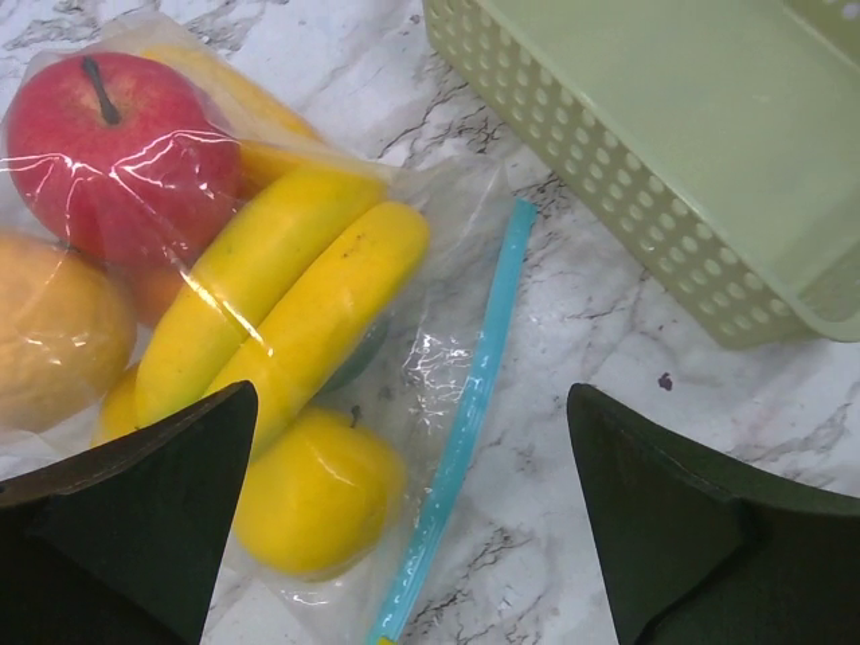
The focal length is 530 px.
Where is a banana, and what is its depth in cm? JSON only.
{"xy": [288, 225], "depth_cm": 20.8}
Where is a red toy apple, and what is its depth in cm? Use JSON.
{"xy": [121, 164], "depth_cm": 17.0}
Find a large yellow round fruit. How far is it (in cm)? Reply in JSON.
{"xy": [67, 323], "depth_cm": 18.8}
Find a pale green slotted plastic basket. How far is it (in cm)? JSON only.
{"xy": [696, 120], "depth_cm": 31.9}
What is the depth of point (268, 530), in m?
0.21
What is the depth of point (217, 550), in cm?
12.2
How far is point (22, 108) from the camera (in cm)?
17.4
